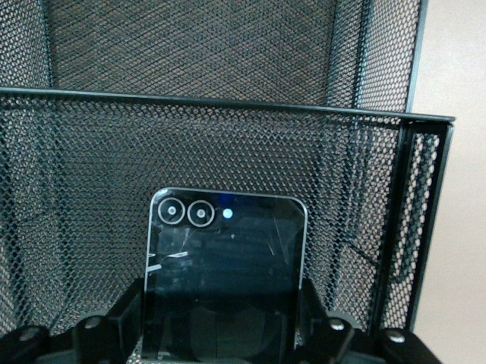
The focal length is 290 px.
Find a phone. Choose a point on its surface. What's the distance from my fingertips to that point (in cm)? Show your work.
Where the fingertips would meet: pixel (225, 290), depth ≈ 16.4 cm
Phone: pixel (225, 250), depth ≈ 14.2 cm
Forward = object depth - fingertip depth = 14.2 - 16.4 = -2.2 cm
Right of the fingertips ≈ 0.1 cm
Down from the fingertips ≈ -2.7 cm
Straight-line distance = √(forward² + right² + down²) = √((-2.2)² + 0.1² + (-2.7)²) = 3.5 cm
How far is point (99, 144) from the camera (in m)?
0.25
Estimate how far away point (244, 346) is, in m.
0.14
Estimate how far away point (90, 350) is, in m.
0.09
